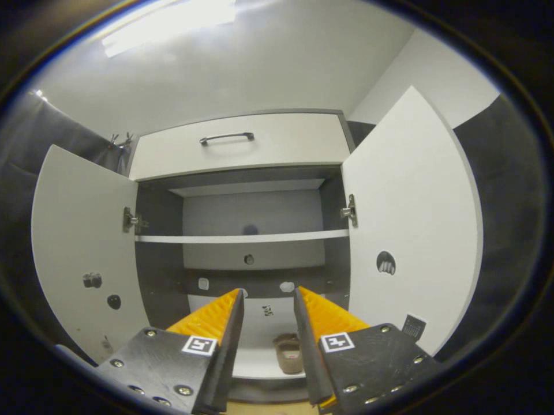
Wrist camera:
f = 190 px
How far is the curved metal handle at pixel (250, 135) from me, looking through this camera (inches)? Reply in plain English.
Around 14.0 in.

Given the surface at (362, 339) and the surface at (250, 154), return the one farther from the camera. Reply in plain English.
The surface at (250, 154) is farther.

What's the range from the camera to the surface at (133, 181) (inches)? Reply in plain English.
The depth is 13.1 in.

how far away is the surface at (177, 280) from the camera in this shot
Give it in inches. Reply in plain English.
Somewhere near 20.5 in.

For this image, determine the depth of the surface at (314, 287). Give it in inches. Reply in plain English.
I'd estimate 22.7 in.

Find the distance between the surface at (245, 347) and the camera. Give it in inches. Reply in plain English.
18.6 in, roughly.

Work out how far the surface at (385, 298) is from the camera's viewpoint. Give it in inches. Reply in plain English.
I'd say 7.8 in.

